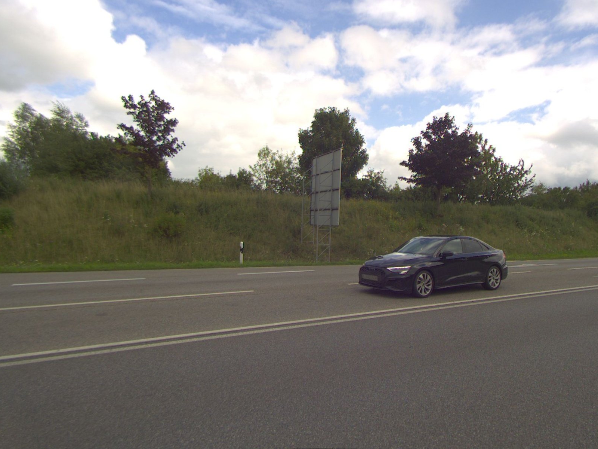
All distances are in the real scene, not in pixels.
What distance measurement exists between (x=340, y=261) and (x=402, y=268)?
887 centimetres

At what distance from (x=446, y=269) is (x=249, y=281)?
17.0 feet

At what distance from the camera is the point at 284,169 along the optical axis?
33.0 meters

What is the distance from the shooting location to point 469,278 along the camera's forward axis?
906 centimetres

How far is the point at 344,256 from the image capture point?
1847cm

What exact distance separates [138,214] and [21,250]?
5.23 metres

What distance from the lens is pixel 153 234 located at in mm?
19092

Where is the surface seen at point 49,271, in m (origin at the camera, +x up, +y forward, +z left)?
(-1.48, 12.59, 8.15)

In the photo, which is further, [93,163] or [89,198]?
[93,163]

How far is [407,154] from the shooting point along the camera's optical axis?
89.9 feet

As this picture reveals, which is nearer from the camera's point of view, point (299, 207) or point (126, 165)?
point (299, 207)

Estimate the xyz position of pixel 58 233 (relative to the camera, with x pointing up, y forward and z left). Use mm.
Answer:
(-390, 17939, 11198)

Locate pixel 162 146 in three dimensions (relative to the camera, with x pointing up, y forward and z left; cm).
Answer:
(415, 2084, 751)

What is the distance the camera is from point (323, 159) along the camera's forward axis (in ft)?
68.2

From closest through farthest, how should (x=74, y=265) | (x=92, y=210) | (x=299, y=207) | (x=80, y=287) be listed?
(x=80, y=287)
(x=74, y=265)
(x=92, y=210)
(x=299, y=207)

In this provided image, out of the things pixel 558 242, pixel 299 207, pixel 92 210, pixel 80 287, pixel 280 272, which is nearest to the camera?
pixel 80 287

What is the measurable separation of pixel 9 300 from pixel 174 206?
14.3 meters

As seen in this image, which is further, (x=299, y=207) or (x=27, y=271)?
(x=299, y=207)

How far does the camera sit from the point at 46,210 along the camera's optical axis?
19.6 metres

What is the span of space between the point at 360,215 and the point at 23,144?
33820 millimetres

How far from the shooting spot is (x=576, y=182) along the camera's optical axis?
195ft

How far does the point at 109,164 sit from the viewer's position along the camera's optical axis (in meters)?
29.3

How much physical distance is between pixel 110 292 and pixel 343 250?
14.5 m
